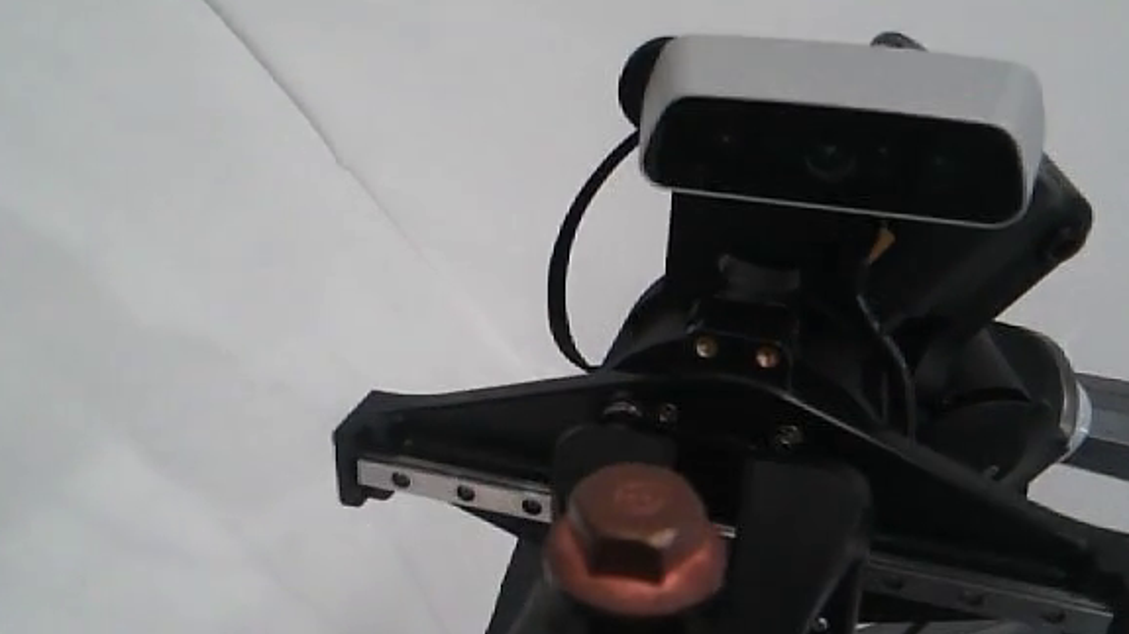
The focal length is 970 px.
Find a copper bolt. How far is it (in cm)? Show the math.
Location: (633, 548)
Edge pixels: (546, 539), (721, 539)
Size in pixels = 721 − 546 = 175 px
True size ≈ 1.9 cm
Depth = focal length × true size ÷ size in pixels = 970 × 1.9 ÷ 175 = 10.5 cm
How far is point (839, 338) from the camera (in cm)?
22.7
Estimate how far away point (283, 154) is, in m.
0.676
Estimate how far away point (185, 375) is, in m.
0.487
